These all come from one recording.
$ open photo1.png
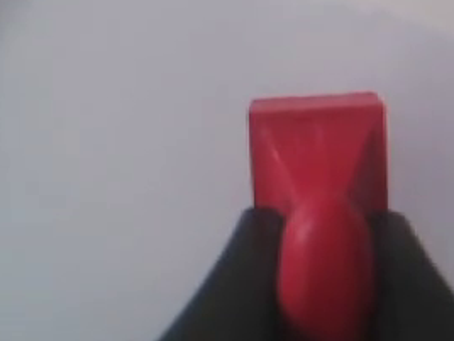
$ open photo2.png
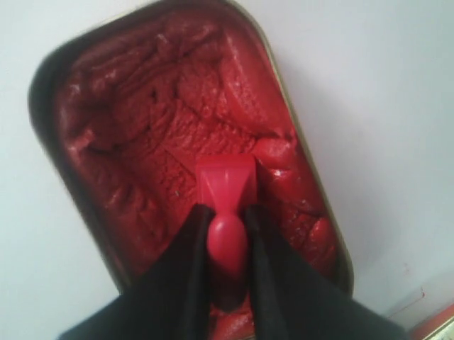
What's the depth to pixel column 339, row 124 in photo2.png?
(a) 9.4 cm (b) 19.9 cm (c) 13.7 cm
c

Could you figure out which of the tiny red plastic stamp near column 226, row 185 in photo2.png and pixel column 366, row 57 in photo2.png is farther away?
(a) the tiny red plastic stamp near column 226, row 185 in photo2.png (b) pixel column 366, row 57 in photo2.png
b

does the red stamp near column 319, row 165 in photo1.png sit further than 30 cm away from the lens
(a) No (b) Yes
a

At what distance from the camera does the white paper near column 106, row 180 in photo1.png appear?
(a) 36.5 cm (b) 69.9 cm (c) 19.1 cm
c

